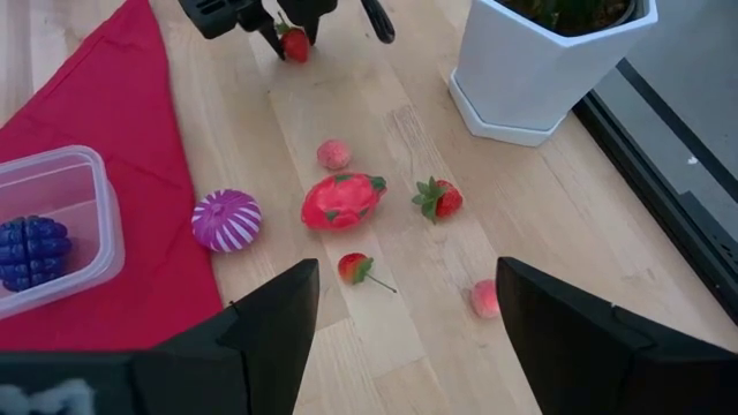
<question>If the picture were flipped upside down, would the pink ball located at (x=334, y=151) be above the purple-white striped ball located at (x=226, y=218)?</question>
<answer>no</answer>
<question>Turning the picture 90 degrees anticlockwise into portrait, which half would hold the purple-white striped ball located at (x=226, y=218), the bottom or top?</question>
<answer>bottom</answer>
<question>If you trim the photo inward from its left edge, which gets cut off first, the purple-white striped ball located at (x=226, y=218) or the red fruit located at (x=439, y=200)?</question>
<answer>the purple-white striped ball</answer>
